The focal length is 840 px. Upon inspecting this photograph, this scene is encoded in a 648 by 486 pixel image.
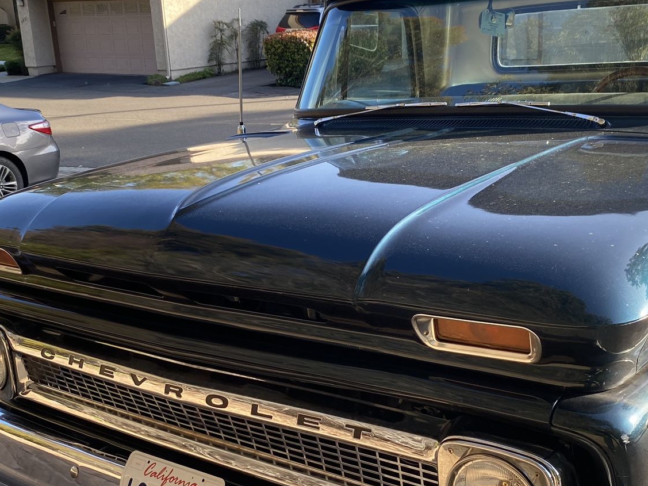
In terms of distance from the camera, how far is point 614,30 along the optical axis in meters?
3.05

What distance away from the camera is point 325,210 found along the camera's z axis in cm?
201

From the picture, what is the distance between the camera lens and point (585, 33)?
3.10m

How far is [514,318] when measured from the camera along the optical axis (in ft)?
5.19

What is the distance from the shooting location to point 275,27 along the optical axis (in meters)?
27.5

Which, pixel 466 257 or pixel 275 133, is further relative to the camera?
pixel 275 133

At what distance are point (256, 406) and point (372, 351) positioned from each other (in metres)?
0.34

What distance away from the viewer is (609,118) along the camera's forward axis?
9.54 ft

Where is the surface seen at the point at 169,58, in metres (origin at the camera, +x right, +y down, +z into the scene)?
(-4.31, -5.17, 23.84)

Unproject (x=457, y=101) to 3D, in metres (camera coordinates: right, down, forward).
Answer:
(0.52, -0.55, 3.26)

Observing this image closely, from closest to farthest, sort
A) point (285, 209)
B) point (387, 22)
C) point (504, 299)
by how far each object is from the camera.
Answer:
1. point (504, 299)
2. point (285, 209)
3. point (387, 22)

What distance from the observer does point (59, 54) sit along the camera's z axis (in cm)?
2775

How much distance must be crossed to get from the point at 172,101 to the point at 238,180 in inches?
689

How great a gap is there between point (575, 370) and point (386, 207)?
62 centimetres

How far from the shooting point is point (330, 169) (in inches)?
95.7

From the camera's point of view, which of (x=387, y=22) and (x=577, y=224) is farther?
(x=387, y=22)

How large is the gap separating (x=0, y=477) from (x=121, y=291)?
84cm

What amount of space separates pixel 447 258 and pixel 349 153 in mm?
1071

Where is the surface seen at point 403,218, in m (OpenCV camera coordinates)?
(0.18, -0.06, 1.91)

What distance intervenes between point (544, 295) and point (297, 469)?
78 centimetres

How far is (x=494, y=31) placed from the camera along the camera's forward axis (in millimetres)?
3288

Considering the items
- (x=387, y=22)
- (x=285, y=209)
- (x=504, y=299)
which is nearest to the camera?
(x=504, y=299)

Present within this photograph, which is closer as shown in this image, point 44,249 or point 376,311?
point 376,311
